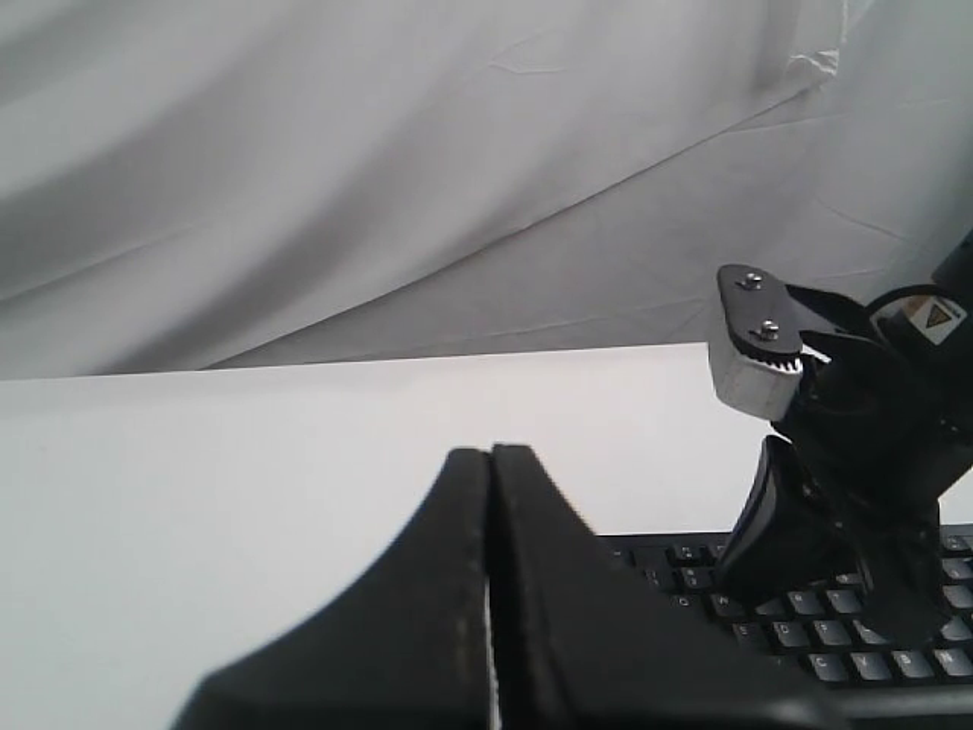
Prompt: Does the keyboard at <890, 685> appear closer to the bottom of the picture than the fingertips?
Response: yes

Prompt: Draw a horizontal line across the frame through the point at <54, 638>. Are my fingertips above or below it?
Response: above

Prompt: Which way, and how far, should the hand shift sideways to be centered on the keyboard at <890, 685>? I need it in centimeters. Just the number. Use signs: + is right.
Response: 12.8

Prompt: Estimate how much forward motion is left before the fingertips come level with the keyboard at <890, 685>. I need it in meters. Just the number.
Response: 0.085

